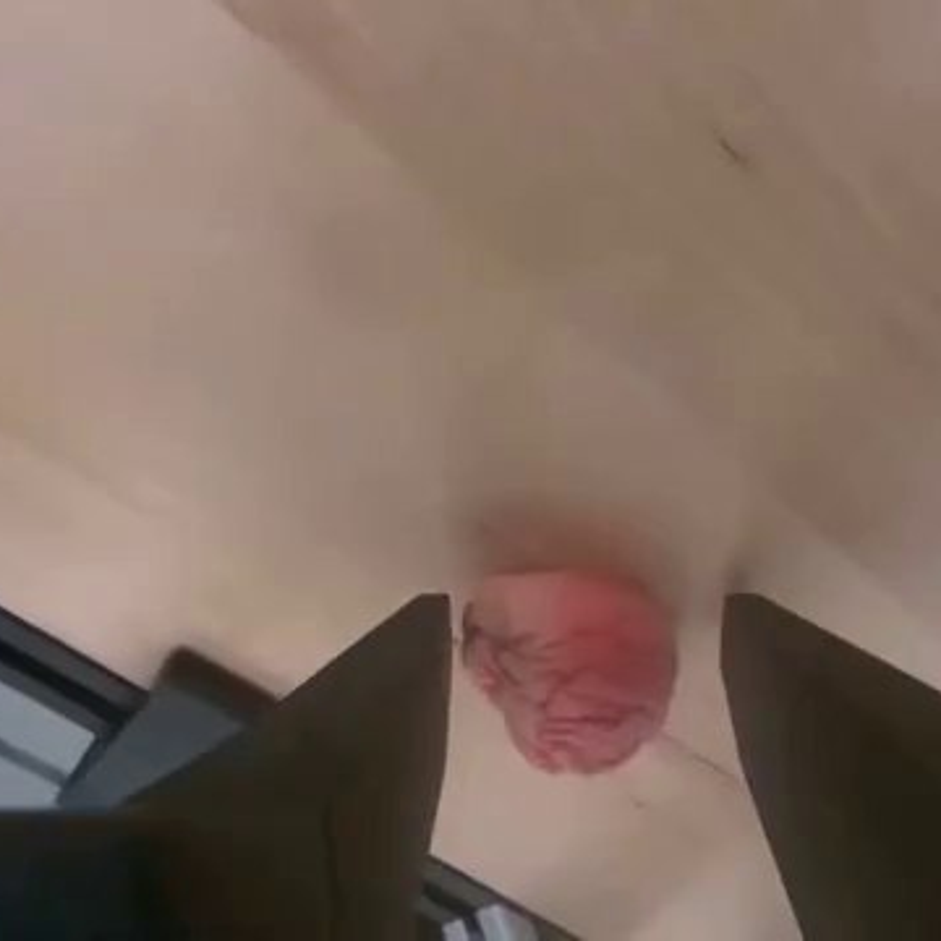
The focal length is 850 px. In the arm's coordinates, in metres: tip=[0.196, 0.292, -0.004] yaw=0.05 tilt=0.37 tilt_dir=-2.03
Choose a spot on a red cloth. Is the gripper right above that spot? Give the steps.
Red cloth: at (568, 652)
Where the gripper would land: (600, 621)
Error right in the image ≈ -0.004 m
Error up in the image ≈ 0.004 m
Image right, in the arm's axes = (cos(yaw), sin(yaw)) = (cos(0.05), sin(0.05)) = (0.999, 0.050)
Image up, in the arm's axes = (-sin(yaw), cos(yaw)) = (-0.050, 0.999)
Move = error right × image right + error up × image up = -0.004 × (0.999, 0.050) + 0.004 × (-0.050, 0.999) = (-0.004, 0.004) m
Goal = tip + move = (0.196, 0.292) + (-0.004, 0.004) = (0.192, 0.296) m
Distance to move = √((-0.004)² + 0.004²) = 0.006 m
Lined up (within 0.02 m)? 0.006 < 0.02, so yes
